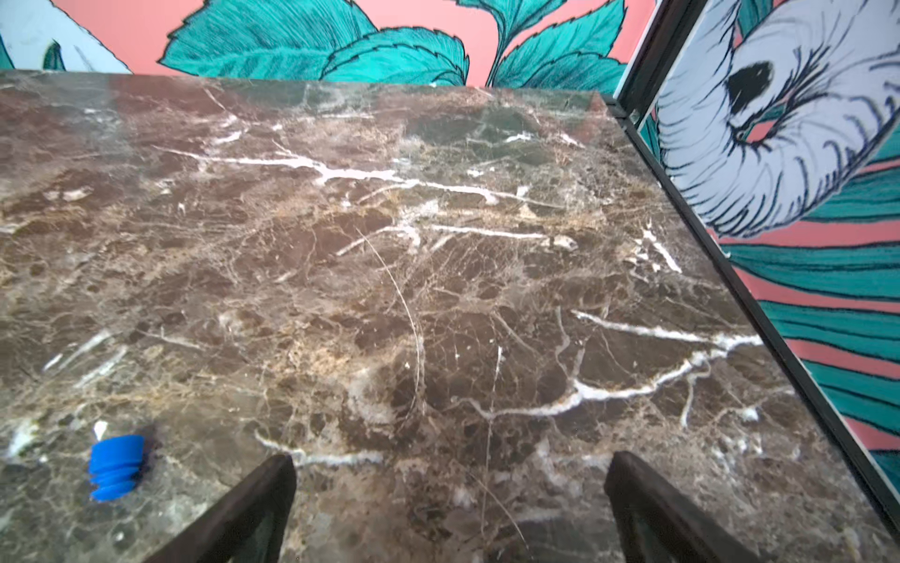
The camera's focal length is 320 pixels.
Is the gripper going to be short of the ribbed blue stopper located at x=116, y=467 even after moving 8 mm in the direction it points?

Yes.

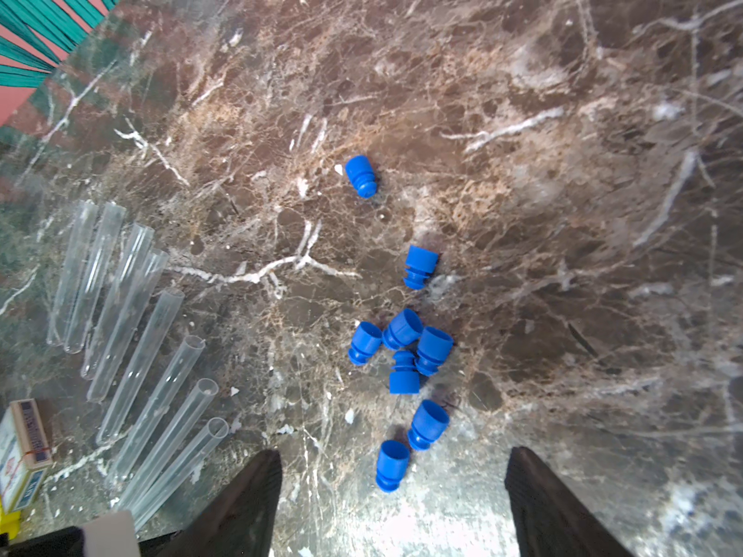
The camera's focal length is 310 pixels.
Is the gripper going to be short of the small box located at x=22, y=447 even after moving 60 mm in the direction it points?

Yes.

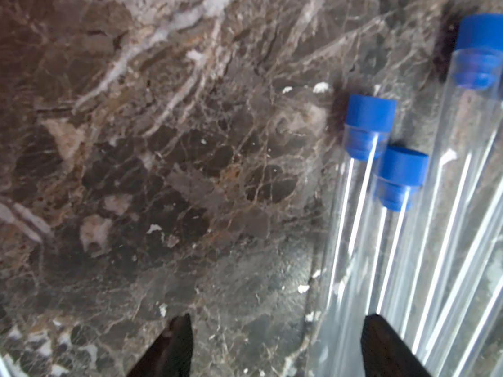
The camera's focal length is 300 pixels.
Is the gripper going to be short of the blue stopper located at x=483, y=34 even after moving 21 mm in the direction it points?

Yes.

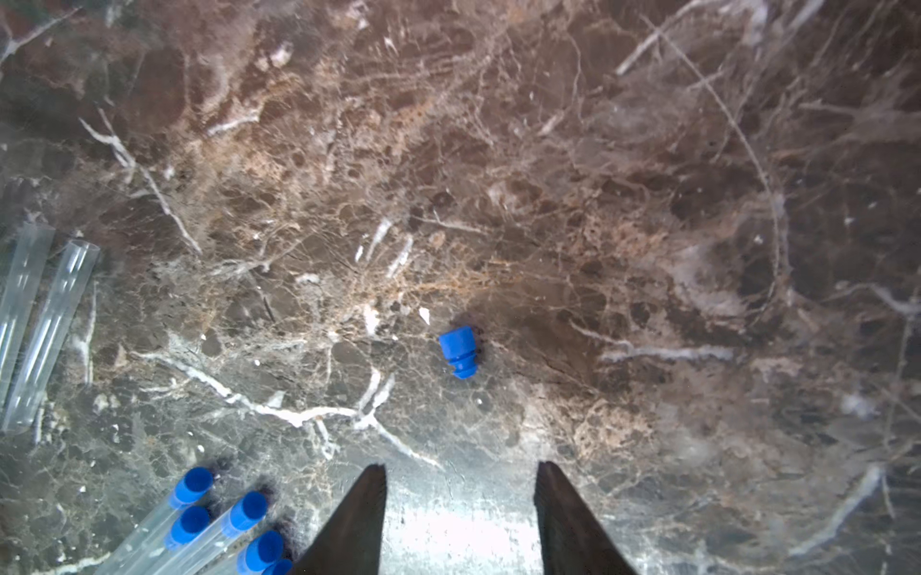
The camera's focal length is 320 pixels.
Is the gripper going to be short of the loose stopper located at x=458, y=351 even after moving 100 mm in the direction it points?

No.

